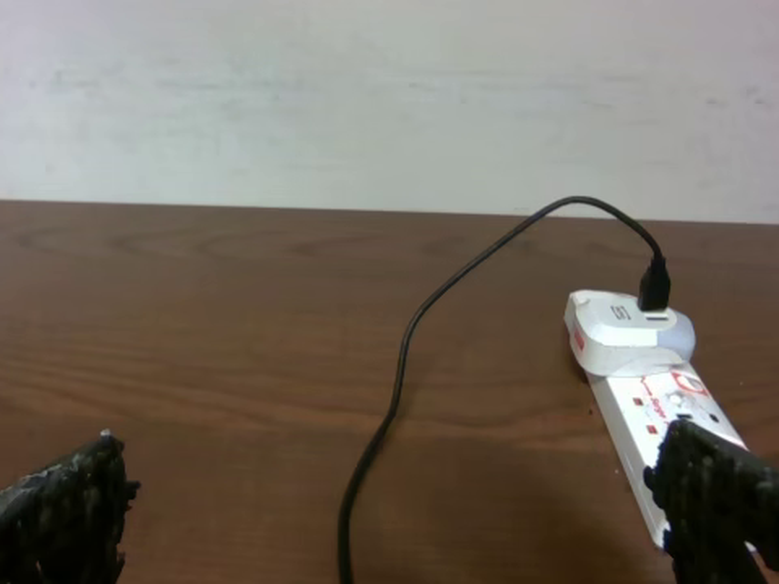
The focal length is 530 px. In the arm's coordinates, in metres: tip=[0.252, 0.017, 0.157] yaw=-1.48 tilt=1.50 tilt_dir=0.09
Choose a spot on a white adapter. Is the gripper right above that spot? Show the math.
White adapter: pixel (633, 346)
Where the gripper would land: below the image
Error right in the image ≈ 0.150 m
Error up in the image ≈ 0.195 m
Image right, in the arm's axes = (cos(yaw), sin(yaw)) = (cos(-1.48), sin(-1.48)) = (0.091, -0.996)
Image up, in the arm's axes = (-sin(yaw), cos(yaw)) = (0.996, 0.091)
Move = error right · image right + error up · image up = 0.150 · (0.091, -0.996) + 0.195 · (0.996, 0.091) = (0.208, -0.132) m
Target = tip + move = (0.252, 0.017) + (0.208, -0.132) = (0.460, -0.115) m
Distance to move = √(0.208² + (-0.132)²) = 0.246 m
Lined up (within 0.02 m)? 0.246 ≥ 0.02, so no
